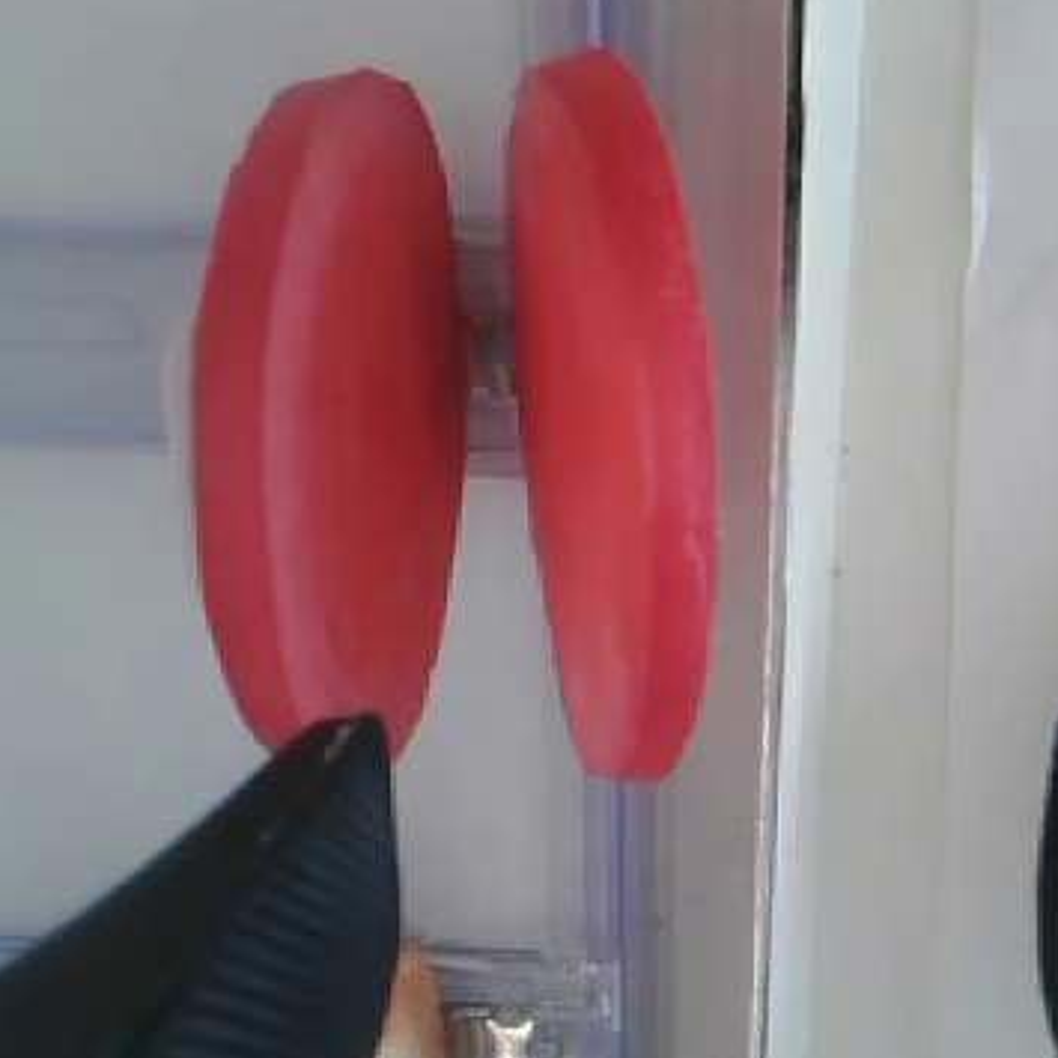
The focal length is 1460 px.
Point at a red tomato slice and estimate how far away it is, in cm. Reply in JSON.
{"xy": [609, 320], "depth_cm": 13.5}
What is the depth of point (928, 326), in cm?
21.2
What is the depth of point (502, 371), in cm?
21.3
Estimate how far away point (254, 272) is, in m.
0.132
